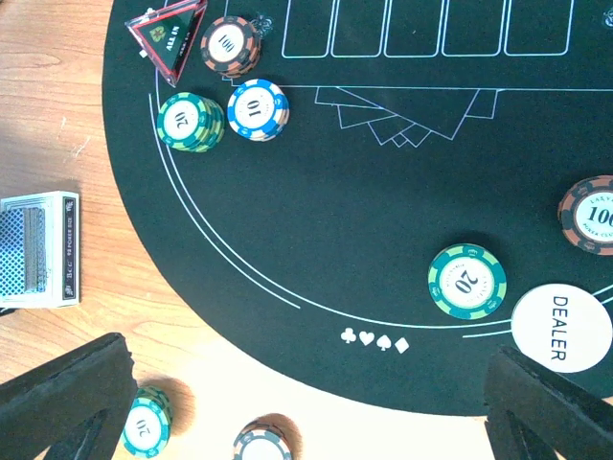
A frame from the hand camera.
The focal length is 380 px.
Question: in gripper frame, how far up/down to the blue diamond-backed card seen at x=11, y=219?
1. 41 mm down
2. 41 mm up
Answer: 1

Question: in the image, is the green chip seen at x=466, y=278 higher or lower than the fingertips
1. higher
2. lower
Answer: 1

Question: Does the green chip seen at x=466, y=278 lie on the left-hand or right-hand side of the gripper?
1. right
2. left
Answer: 1

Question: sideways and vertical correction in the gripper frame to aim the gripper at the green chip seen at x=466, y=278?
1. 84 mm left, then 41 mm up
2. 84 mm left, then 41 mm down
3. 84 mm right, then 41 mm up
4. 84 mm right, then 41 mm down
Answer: 4

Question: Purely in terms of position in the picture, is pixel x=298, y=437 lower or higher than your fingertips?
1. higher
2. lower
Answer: 2

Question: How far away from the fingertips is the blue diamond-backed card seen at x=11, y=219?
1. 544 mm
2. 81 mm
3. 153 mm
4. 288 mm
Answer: 4

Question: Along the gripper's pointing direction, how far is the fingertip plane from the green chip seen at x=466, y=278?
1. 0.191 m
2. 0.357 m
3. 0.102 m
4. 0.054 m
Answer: 3

